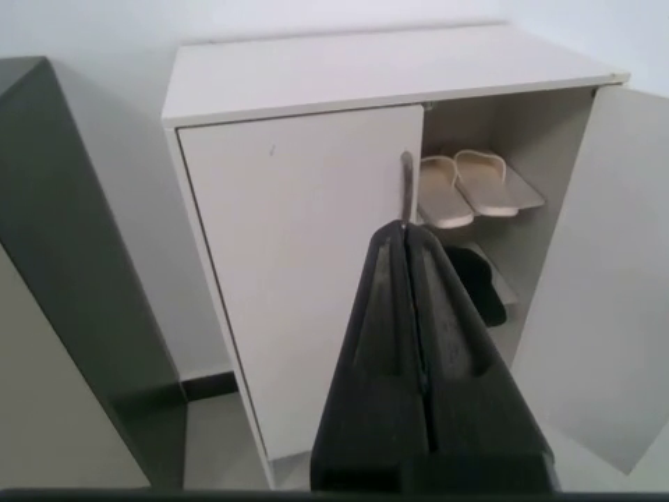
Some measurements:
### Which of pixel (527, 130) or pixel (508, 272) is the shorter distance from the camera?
pixel (527, 130)

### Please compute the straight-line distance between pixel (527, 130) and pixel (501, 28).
It's about 16.3cm.

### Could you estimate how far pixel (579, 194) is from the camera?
That's 59.8cm.

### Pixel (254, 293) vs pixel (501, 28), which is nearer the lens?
Pixel (254, 293), by the look of it.

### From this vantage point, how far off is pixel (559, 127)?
I'd estimate 61.3cm.

